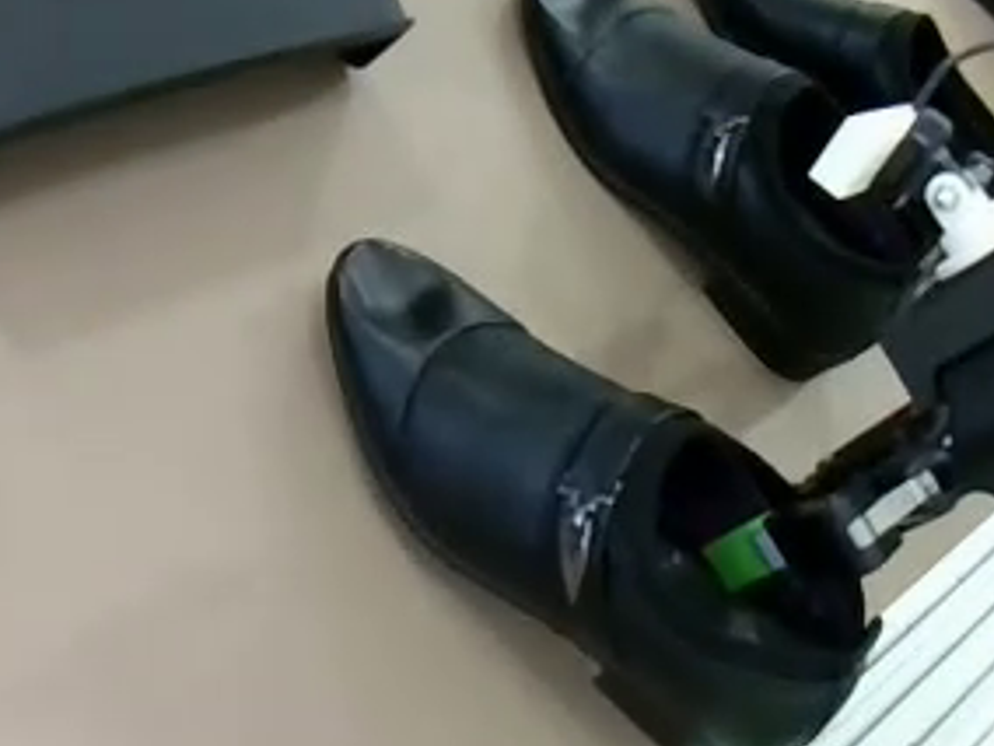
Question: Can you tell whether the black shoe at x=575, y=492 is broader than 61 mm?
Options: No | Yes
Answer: Yes

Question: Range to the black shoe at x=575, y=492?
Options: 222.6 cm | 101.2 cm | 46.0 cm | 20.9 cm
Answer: 46.0 cm

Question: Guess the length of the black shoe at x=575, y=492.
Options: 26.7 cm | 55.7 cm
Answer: 26.7 cm

